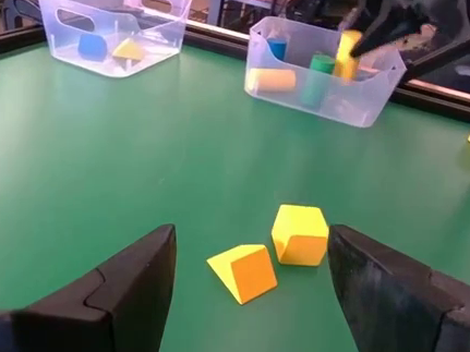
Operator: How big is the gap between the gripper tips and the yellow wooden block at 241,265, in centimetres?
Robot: 11.4 centimetres
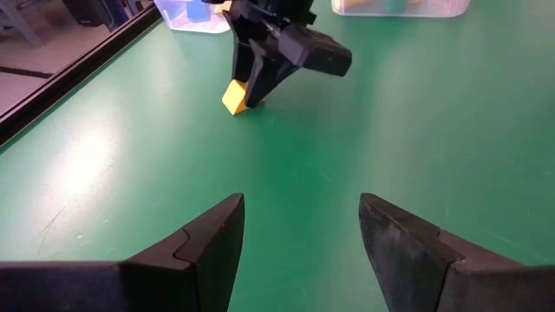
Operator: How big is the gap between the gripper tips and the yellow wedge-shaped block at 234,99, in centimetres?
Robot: 21.4 centimetres
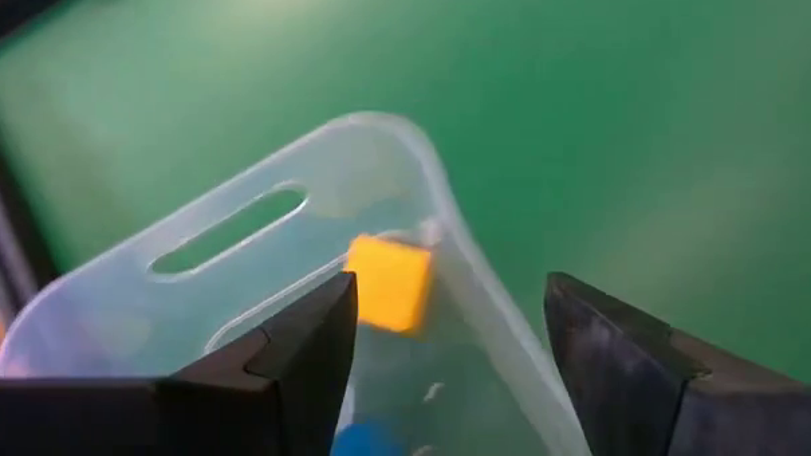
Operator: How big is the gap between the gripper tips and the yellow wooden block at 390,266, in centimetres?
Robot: 5.9 centimetres
